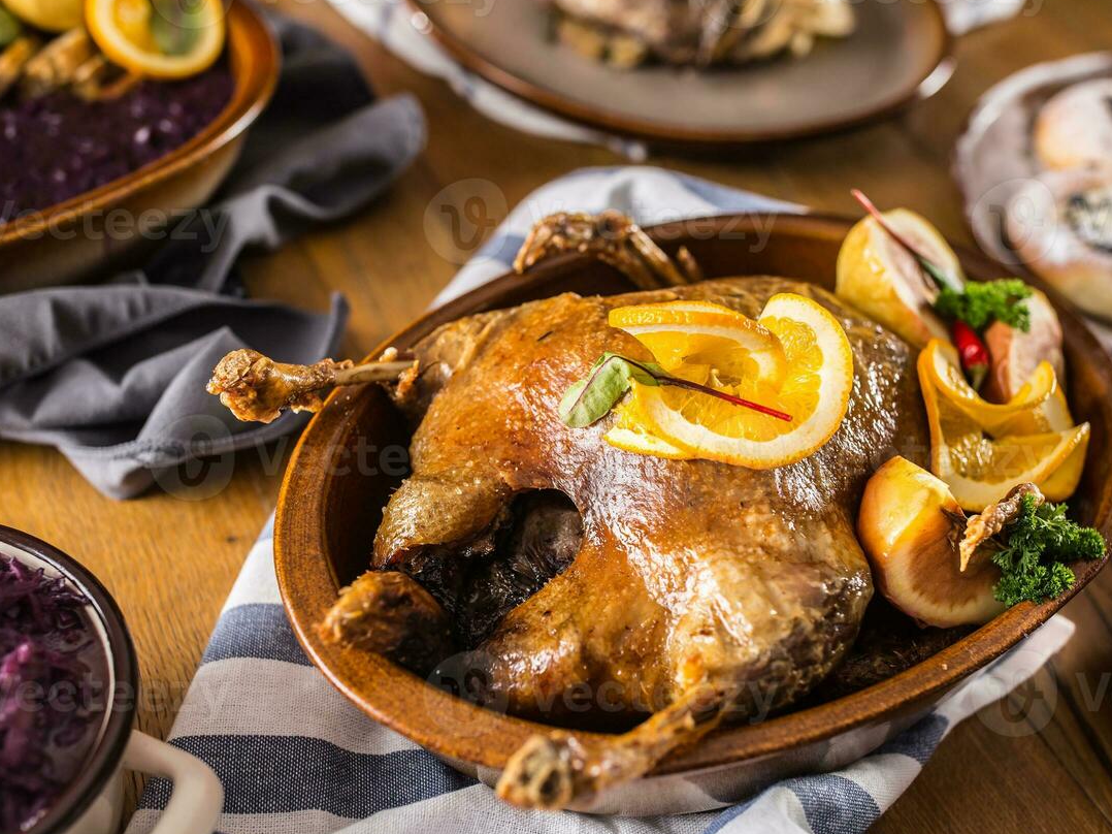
point x=845, y=21/the curly parsley sprig at x=1043, y=553 closer to camera	curly parsley sprig at x=1043, y=553
farther from camera (point x=644, y=615 vs point x=105, y=319)	point x=105, y=319
lens-to-roasted apple wedge at x=923, y=549 distance (m)	0.694
distance from camera to point x=1073, y=831 (m)	0.749
true distance the curly parsley sprig at x=1043, y=553 to point x=105, y=319 (m)	0.436
